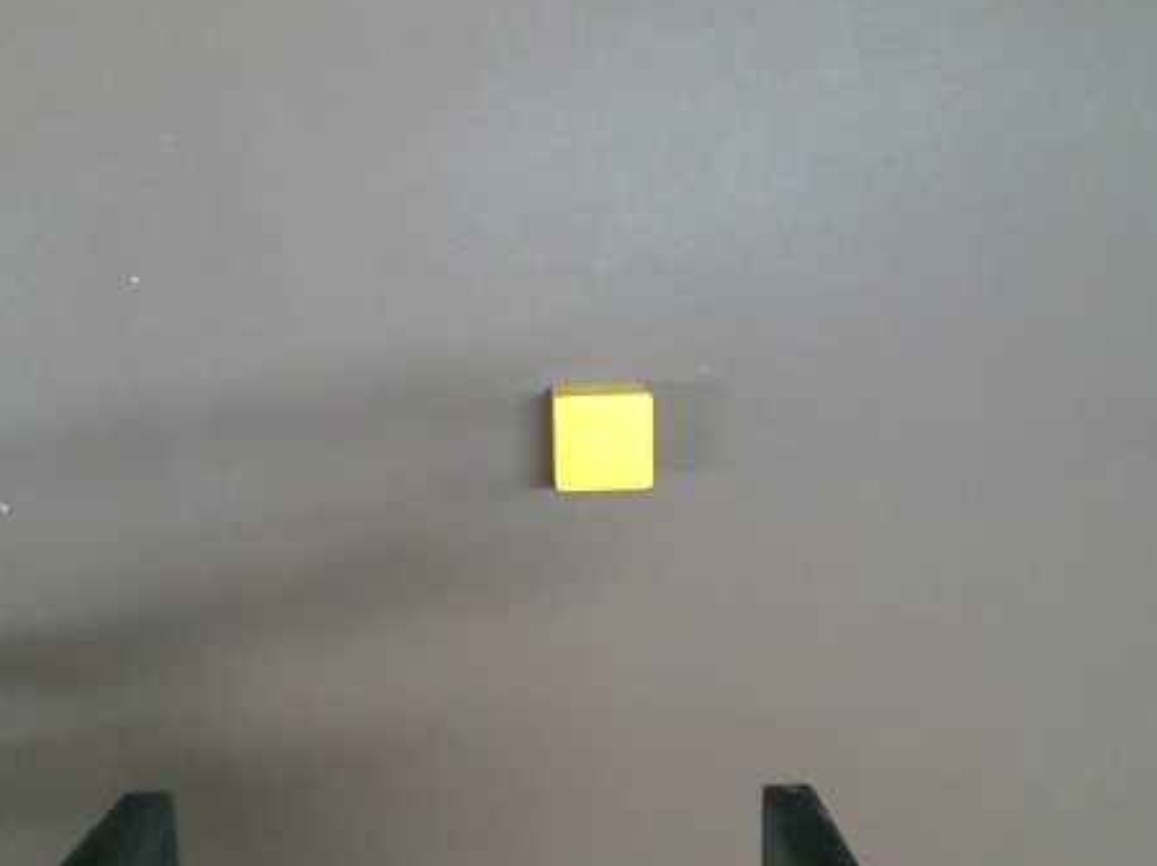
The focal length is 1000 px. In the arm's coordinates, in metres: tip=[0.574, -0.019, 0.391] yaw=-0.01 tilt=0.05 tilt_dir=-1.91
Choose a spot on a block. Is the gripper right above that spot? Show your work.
Block: at (602, 440)
Going straight down, the gripper lands at: (520, 436)
Offset right in the image ≈ 0.044 m
Offset up in the image ≈ 0.003 m
Image right, in the arm's axes = (cos(yaw), sin(yaw)) = (cos(-0.01), sin(-0.01)) = (1.000, -0.010)
Image up, in the arm's axes = (-sin(yaw), cos(yaw)) = (0.010, 1.000)
Move = offset right * image right + offset up * image up = 0.044 * (1.000, -0.010) + 0.003 * (0.010, 1.000) = (0.044, 0.003) m
Target = tip + move = (0.574, -0.019) + (0.044, 0.003) = (0.618, -0.016) m
Distance to move = sqrt(0.044^2 + 0.003^2) = 0.044 m
Lined up (within 0.02 m)? 0.044 >= 0.02, so no
